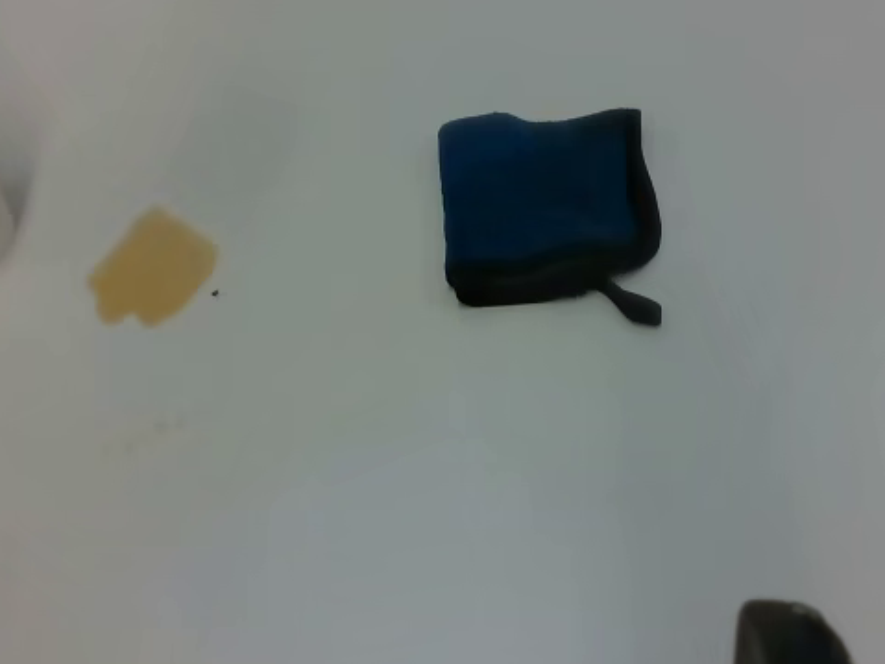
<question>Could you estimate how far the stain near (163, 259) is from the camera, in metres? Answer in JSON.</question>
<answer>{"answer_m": 0.606}</answer>
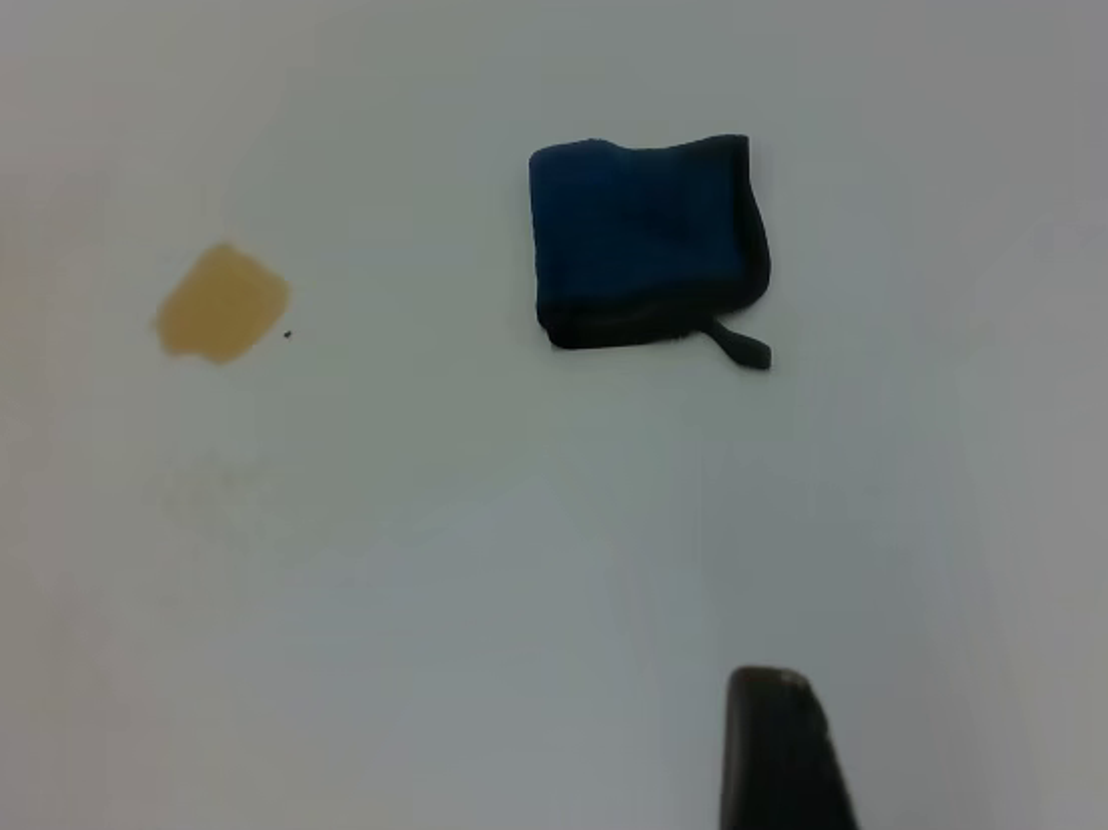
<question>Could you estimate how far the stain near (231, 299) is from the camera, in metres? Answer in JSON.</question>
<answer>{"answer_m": 0.606}</answer>
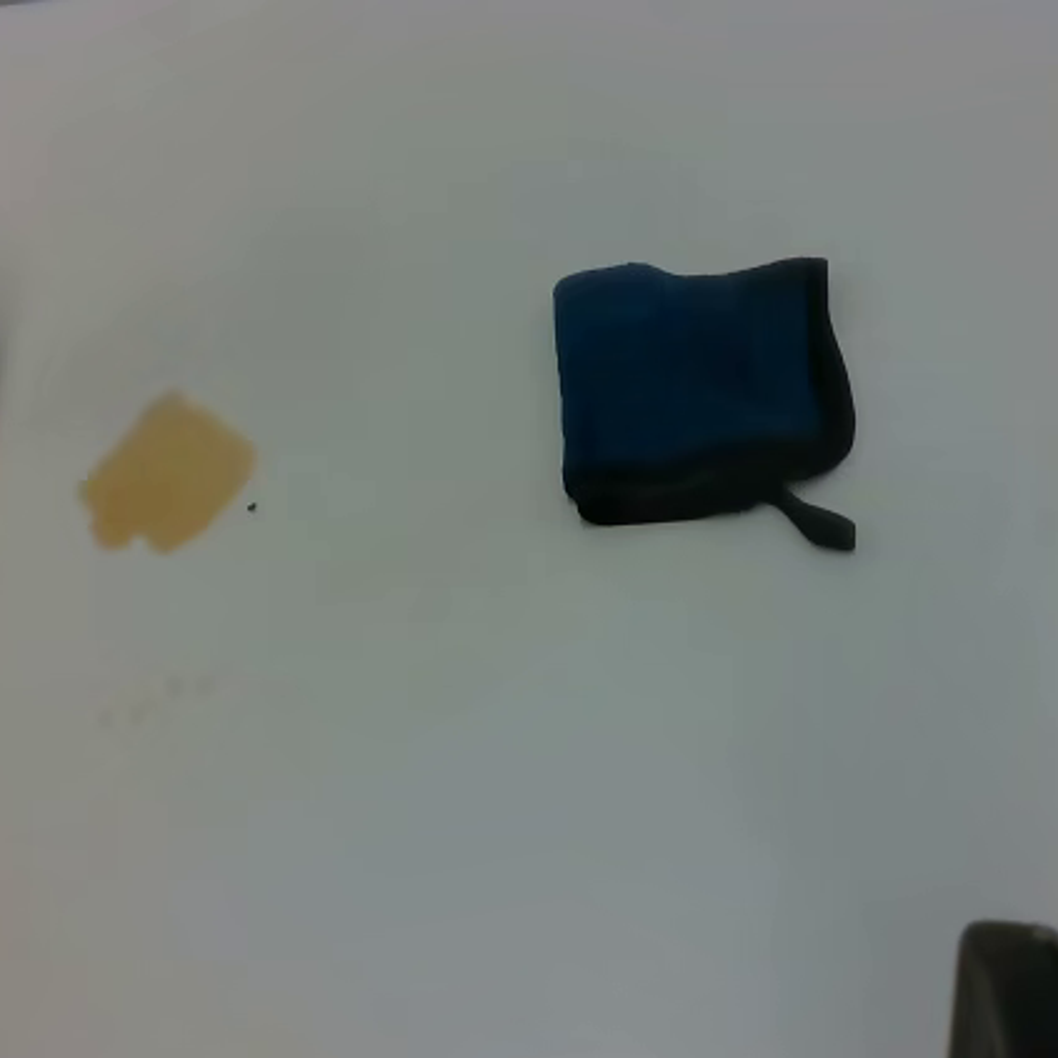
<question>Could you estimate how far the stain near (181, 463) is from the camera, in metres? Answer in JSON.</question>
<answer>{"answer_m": 0.606}</answer>
